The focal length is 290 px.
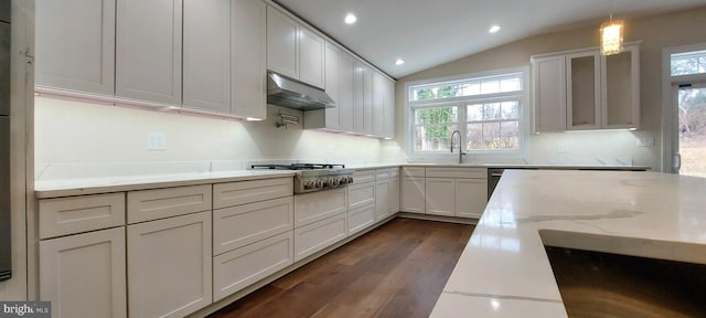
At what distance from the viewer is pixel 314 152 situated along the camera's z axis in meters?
3.53

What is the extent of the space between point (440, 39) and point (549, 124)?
181cm

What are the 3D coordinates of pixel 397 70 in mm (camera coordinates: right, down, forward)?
(715, -1421, 4684)

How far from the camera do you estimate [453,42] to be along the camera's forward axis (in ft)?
13.0

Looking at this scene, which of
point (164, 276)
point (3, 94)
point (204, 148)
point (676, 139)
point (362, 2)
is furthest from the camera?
point (676, 139)

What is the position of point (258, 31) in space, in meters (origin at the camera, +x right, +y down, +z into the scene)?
(-0.79, -1.06, 2.44)

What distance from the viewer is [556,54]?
12.5 ft

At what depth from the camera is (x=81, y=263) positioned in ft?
4.11

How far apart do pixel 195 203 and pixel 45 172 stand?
0.77 meters

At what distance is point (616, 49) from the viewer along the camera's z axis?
2.20m

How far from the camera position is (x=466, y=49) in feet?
14.0

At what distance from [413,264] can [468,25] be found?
9.28 ft

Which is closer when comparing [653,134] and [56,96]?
[56,96]

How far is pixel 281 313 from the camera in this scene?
5.98 feet

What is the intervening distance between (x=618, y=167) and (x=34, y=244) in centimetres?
486

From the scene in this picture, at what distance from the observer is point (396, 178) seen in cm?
432

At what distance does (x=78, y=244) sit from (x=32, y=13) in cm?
93

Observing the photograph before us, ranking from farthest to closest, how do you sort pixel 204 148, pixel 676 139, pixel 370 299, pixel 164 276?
pixel 676 139 → pixel 204 148 → pixel 370 299 → pixel 164 276

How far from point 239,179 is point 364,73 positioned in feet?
8.79

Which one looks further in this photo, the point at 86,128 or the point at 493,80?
the point at 493,80

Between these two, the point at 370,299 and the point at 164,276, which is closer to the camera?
the point at 164,276

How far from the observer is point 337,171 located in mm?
2787

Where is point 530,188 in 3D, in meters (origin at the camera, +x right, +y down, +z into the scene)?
(0.68, 0.11, 1.13)
